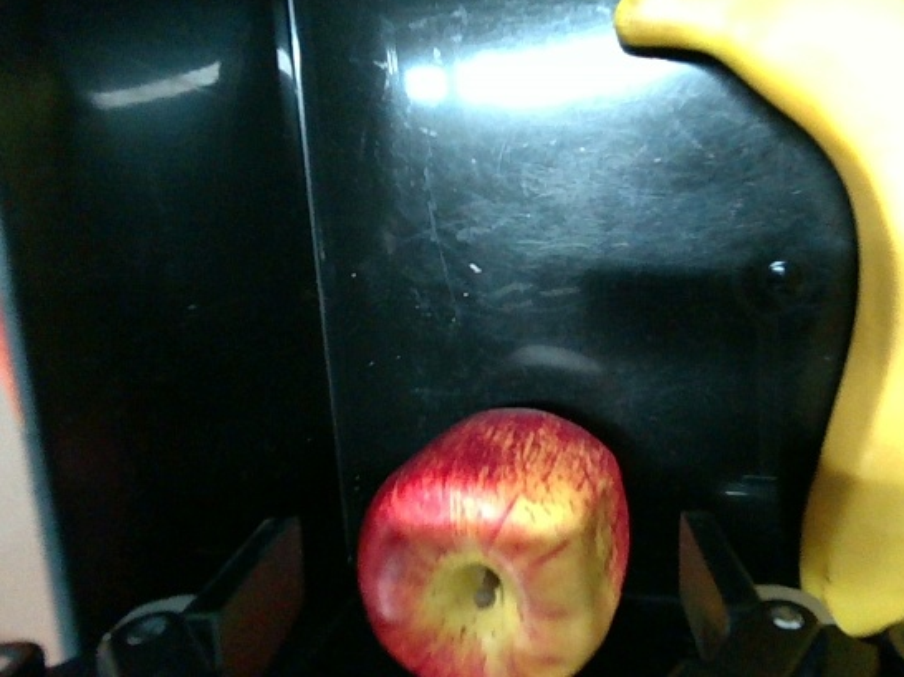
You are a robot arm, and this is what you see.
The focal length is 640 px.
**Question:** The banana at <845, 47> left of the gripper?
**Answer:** nope

